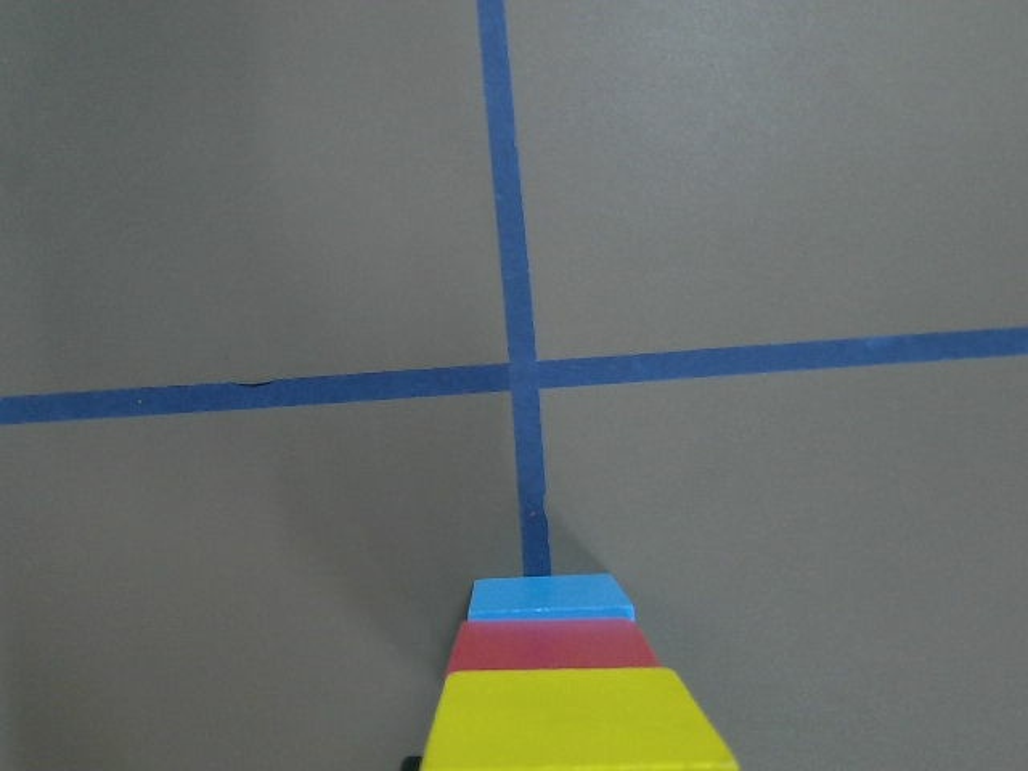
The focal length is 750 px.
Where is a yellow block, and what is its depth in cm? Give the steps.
Position in the image: (501, 718)
Edges: (436, 719), (707, 719)
Span in the image = 707 − 436 = 271 px
Real span ≈ 5.4 cm
Distance = focal length × real span ÷ span in the image = 750 × 5.4 ÷ 271 = 14.9 cm
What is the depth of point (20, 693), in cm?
26.0
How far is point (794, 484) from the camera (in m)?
0.26
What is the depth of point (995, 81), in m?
0.27
